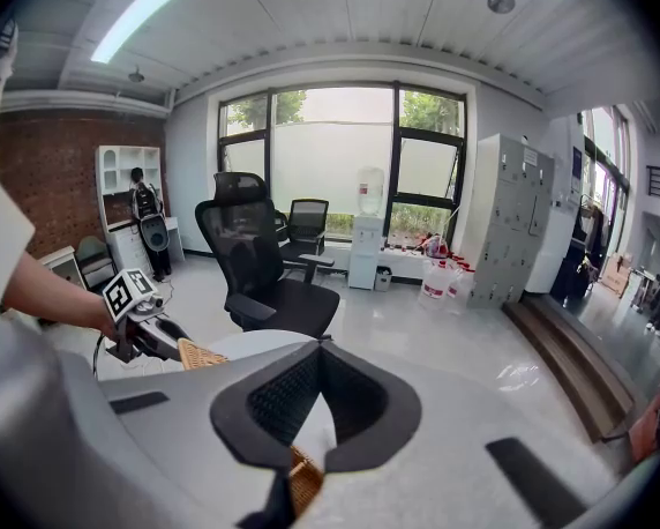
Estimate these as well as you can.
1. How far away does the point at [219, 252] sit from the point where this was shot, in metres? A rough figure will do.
0.78 metres.
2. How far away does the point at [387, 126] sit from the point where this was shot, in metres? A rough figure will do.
1.85 metres.
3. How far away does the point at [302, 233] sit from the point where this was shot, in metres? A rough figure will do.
2.12 metres.
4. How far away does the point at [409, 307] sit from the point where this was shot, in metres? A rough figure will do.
1.80 metres.
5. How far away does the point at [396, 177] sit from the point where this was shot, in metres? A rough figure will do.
2.03 metres.
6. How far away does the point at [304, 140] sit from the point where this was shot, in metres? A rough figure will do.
2.09 metres.
